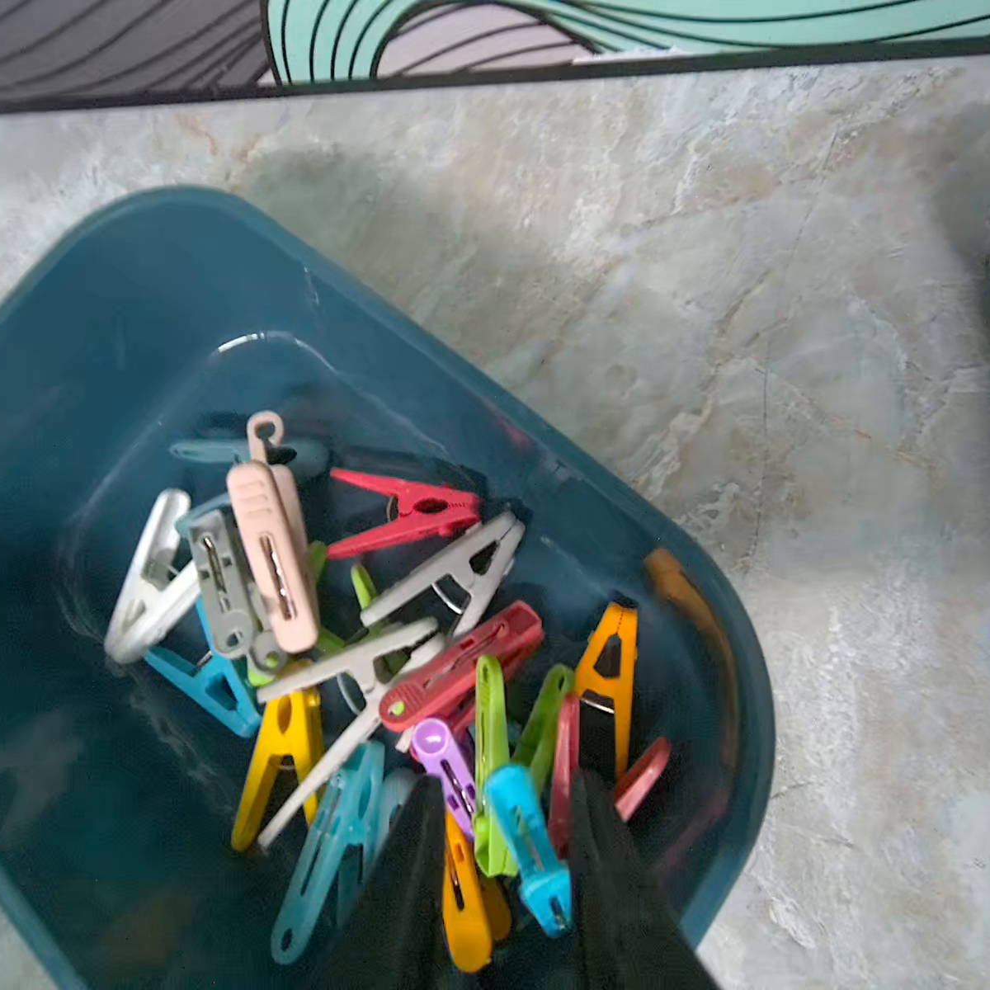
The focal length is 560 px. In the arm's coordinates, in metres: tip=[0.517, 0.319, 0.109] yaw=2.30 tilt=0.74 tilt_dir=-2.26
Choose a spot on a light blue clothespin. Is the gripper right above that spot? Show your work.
Light blue clothespin: pixel (526, 836)
Where the gripper would land: (526, 741)
Error right in the image ≈ 0.002 m
Error up in the image ≈ -0.018 m
Image right, in the arm's axes = (cos(yaw), sin(yaw)) = (cos(2.30), sin(2.30)) = (-0.666, 0.746)
Image up, in the arm's axes = (-sin(yaw), cos(yaw)) = (-0.746, -0.666)
Move = error right × image right + error up × image up = 0.002 × (-0.666, 0.746) + (-0.018) × (-0.746, -0.666) = (0.012, 0.013) m
Goal = tip + move = (0.517, 0.319) + (0.012, 0.013) = (0.529, 0.332) m
Length of the move = √(0.012² + 0.013²) = 0.018 m
Lined up (within 0.02 m)? 0.018 < 0.02, so yes
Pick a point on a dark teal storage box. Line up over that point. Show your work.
Dark teal storage box: pixel (31, 515)
Where the gripper would land: (526, 741)
Error right in the image ≈ -0.185 m
Error up in the image ≈ 0.067 m
Image right, in the arm's axes = (cos(yaw), sin(yaw)) = (cos(2.30), sin(2.30)) = (-0.666, 0.746)
Image up, in the arm's axes = (-sin(yaw), cos(yaw)) = (-0.746, -0.666)
Move = error right × image right + error up × image up = -0.185 × (-0.666, 0.746) + 0.067 × (-0.746, -0.666) = (0.073, -0.183) m
Goal = tip + move = (0.517, 0.319) + (0.073, -0.183) = (0.590, 0.136) m
Length of the move = √(0.073² + (-0.183)²) = 0.197 m
Lined up to begin with (within 0.02 m)? 0.197 ≥ 0.02, so no
